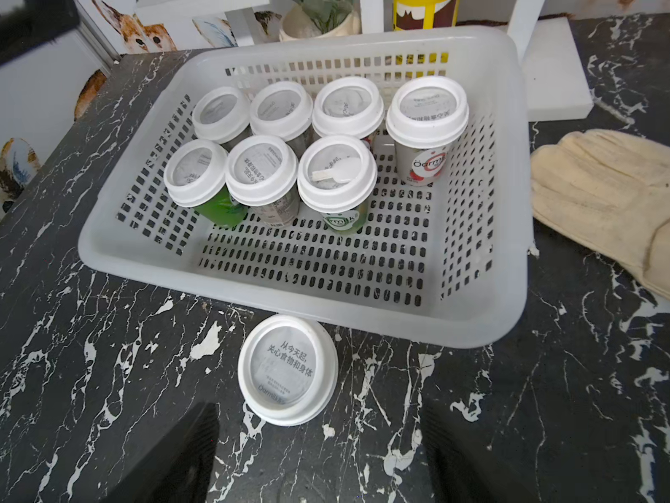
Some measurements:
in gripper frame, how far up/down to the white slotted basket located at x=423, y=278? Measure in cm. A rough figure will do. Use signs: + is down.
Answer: 5
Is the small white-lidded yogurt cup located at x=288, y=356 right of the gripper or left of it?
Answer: left
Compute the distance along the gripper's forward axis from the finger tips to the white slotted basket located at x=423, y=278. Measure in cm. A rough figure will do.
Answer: 17
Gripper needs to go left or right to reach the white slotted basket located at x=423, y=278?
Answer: right
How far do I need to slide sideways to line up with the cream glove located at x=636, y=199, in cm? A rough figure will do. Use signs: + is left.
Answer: -28
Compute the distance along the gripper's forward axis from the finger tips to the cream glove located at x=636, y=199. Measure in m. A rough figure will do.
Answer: 0.19
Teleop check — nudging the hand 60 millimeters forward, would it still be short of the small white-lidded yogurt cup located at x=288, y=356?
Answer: Yes
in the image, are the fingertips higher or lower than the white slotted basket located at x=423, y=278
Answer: Lower
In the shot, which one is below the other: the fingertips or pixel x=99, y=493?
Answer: Pixel x=99, y=493
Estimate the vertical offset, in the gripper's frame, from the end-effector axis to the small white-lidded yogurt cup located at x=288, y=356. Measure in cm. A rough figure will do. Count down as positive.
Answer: 7
